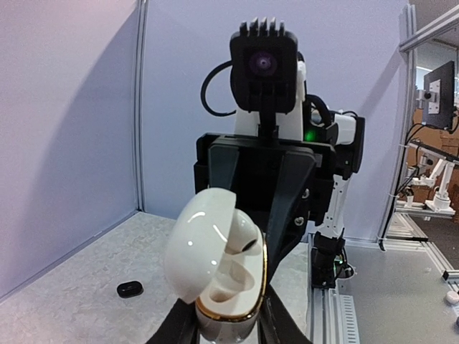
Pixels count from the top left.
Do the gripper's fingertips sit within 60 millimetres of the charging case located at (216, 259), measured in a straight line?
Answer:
Yes.
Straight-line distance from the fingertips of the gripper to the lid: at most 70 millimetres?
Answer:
Yes.
